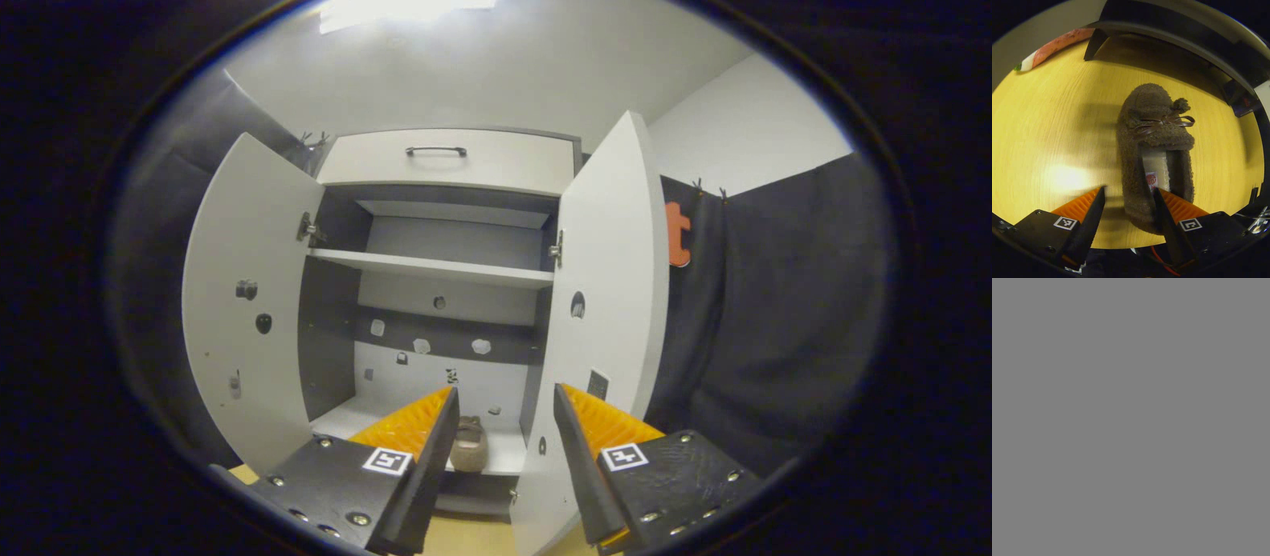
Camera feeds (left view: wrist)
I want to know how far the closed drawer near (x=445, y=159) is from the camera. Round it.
44 centimetres
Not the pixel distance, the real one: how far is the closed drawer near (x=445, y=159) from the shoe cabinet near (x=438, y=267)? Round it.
23 centimetres
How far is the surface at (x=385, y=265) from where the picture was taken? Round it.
49 centimetres
